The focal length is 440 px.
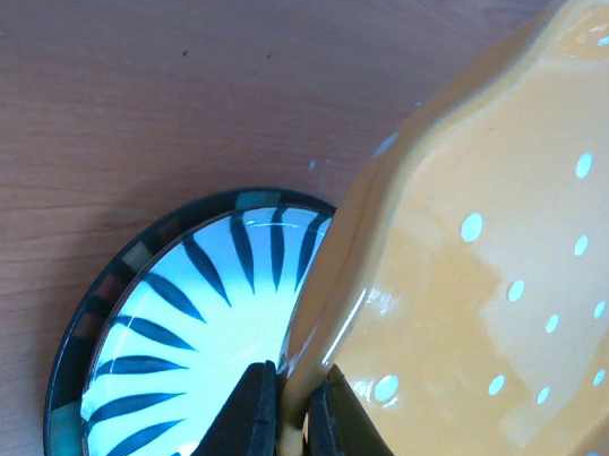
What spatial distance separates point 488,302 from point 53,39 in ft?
0.725

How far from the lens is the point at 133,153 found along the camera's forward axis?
9.02 inches

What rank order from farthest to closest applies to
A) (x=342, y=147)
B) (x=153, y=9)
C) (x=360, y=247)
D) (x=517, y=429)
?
(x=342, y=147)
(x=153, y=9)
(x=517, y=429)
(x=360, y=247)

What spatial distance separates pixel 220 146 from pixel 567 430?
21.5 centimetres

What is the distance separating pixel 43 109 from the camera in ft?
0.673

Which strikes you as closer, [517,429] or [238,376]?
[517,429]

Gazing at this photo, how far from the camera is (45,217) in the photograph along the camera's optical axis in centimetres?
20.7

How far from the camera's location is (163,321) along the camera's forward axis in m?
0.218

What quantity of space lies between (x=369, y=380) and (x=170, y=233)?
0.438 feet

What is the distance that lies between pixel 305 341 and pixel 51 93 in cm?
19.4

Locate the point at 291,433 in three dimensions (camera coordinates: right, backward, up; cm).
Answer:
(-0.2, -7.8, -3.6)

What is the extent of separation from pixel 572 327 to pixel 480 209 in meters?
0.073

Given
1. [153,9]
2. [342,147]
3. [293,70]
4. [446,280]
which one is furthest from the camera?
[342,147]

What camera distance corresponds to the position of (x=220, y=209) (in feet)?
0.755

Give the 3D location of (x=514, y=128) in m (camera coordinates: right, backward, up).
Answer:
(0.055, -0.118, 0.026)

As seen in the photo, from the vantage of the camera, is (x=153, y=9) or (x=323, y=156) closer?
(x=153, y=9)

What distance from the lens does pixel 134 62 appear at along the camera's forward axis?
8.97 inches

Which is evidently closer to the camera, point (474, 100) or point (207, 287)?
point (474, 100)

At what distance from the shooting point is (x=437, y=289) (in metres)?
0.119

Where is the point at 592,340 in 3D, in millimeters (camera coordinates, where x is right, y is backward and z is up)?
(107, -168, -42)

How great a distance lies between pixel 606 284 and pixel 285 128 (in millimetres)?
189

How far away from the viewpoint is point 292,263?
25.9 centimetres

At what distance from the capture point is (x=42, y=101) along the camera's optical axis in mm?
205
